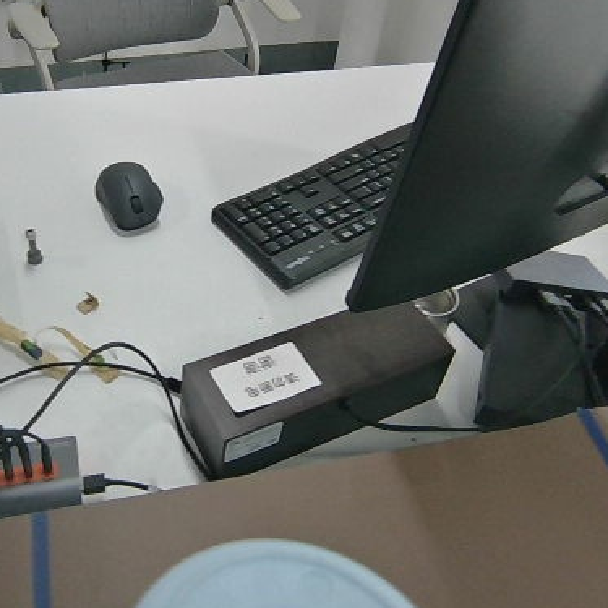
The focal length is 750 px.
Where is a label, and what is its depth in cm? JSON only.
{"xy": [263, 380], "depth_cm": 61.7}
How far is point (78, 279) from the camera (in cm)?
78.7
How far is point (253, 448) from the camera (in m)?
0.60
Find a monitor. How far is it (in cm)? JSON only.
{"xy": [569, 93], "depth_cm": 49.4}
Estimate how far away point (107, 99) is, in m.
1.04
